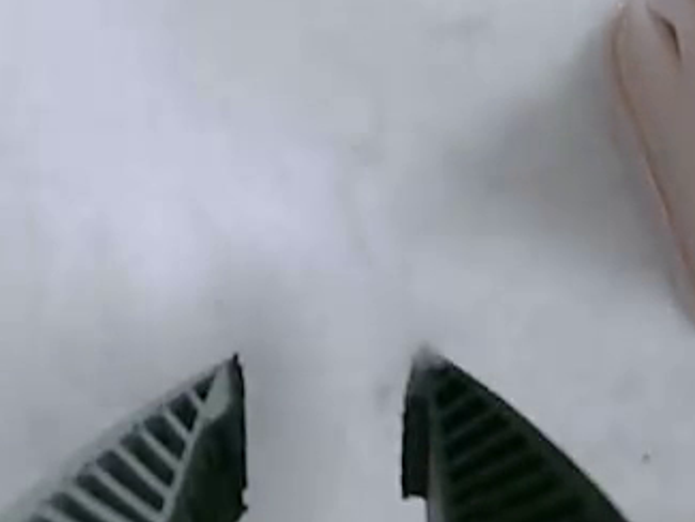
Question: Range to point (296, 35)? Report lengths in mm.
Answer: 189 mm.

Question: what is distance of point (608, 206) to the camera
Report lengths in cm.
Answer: 18.1 cm.

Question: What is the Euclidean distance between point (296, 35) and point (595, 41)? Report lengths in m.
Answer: 0.057 m.

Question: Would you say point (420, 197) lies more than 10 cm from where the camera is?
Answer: Yes.

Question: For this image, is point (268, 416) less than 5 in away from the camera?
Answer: No.

